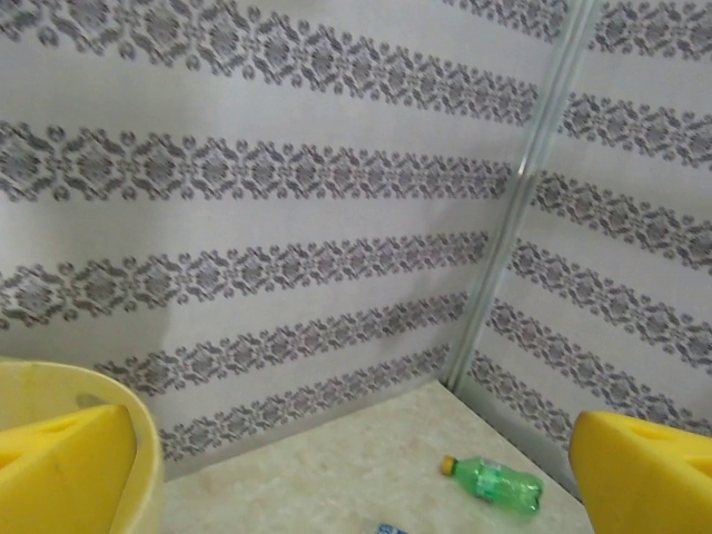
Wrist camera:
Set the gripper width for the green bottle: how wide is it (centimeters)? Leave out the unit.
6.2
